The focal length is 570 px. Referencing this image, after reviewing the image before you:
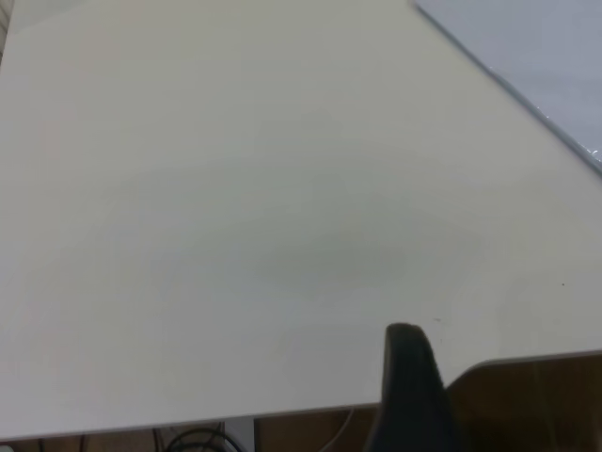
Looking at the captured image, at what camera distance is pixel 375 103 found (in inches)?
20.61

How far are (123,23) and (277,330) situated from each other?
35.6cm

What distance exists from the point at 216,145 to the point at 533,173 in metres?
0.27

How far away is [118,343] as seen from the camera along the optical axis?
44.2 centimetres

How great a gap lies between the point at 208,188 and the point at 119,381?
0.17 metres

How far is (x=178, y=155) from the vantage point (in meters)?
0.51

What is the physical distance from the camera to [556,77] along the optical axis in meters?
0.53

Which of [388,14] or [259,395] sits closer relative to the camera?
[259,395]

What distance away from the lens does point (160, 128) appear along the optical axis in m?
0.53

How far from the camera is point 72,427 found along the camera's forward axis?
418 millimetres

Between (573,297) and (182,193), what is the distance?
12.71 inches

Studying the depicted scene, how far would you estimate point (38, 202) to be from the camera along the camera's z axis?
49.9cm

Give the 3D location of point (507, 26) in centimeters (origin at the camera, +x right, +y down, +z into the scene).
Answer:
(19.2, -19.8, 56.0)

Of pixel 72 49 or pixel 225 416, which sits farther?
pixel 72 49

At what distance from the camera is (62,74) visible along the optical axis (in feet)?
1.83

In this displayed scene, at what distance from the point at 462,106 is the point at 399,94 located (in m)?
0.06

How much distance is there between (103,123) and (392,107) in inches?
10.36

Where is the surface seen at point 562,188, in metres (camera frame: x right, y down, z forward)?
(0.210, -0.036, 0.477)

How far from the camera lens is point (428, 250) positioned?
459 mm

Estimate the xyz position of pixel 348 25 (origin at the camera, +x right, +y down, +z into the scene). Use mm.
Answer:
(40, -203, 567)
